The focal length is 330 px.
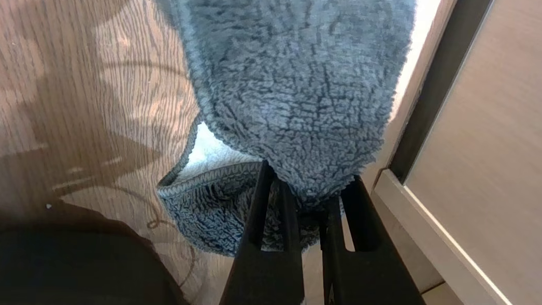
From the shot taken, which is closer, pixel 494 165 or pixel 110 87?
pixel 110 87

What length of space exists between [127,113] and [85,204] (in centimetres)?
16.8

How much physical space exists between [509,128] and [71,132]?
0.568 m

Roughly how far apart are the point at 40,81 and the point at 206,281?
514 mm

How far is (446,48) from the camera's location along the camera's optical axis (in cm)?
51.4

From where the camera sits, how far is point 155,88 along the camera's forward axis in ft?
1.388

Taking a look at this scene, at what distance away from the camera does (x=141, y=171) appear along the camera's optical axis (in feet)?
1.612

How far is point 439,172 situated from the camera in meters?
0.551

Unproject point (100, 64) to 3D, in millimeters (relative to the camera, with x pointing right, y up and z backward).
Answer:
(-196, 101, -384)

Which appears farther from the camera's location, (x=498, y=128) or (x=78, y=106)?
(x=498, y=128)

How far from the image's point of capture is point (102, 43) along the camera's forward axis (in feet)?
1.219

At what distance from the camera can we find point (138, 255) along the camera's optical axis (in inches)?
19.57

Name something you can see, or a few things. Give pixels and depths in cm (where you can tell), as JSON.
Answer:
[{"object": "pale cabinet panel", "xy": [515, 126], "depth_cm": 42.5}, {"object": "floor", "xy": [48, 49], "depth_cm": 35.7}, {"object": "cloth", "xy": [297, 75]}]

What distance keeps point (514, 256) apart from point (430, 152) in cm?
19.7

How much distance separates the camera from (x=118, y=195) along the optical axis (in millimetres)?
504

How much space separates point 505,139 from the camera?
438mm

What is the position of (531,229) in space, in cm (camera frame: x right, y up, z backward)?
(33.7, -10.0, -42.1)

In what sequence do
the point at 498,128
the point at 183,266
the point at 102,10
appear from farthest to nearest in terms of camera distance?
the point at 183,266 → the point at 498,128 → the point at 102,10
